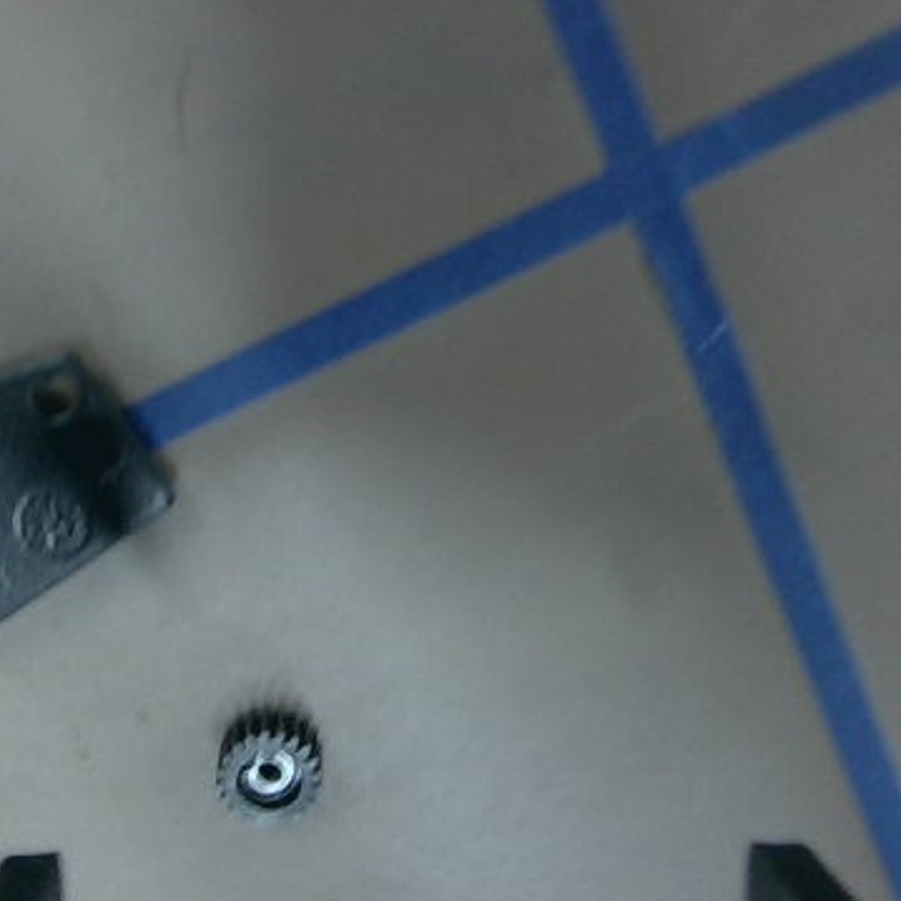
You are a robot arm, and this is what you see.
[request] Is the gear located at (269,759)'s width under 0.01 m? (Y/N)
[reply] N
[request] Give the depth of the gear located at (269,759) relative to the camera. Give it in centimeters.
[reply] 24.8 cm
